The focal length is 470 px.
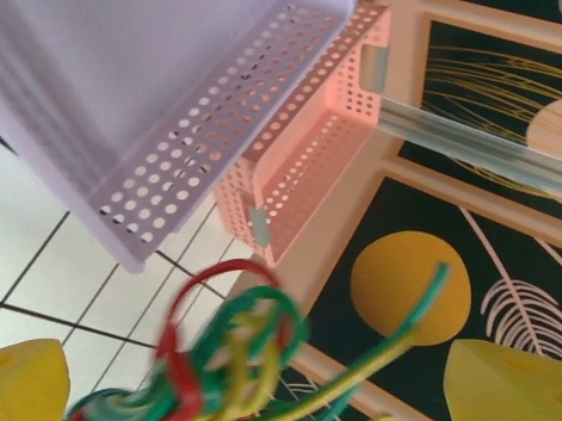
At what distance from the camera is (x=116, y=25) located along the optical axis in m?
0.321

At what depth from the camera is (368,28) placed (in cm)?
52.4

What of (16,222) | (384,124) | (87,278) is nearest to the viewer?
(16,222)

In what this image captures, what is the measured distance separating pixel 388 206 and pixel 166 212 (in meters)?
0.513

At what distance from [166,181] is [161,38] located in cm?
11.5

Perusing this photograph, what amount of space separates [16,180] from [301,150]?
1.459 ft

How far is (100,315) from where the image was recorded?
18.30 inches

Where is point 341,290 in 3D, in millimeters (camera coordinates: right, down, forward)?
(95, 126, 763)

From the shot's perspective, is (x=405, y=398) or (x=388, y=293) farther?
(x=388, y=293)

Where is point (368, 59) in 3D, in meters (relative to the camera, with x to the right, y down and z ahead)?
(0.116, -0.202, 0.629)

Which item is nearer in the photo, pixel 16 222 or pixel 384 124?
pixel 16 222

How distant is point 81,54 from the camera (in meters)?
0.308

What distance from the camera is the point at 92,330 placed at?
464 millimetres

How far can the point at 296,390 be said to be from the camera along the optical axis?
0.719m

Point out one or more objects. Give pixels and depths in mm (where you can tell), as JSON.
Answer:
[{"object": "lavender basket", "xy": [107, 44], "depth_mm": 323}, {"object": "looped cables", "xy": [217, 377]}]

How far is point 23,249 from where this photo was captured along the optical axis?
1.119 feet

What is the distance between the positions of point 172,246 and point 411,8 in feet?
1.420

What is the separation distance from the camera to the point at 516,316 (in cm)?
70.2
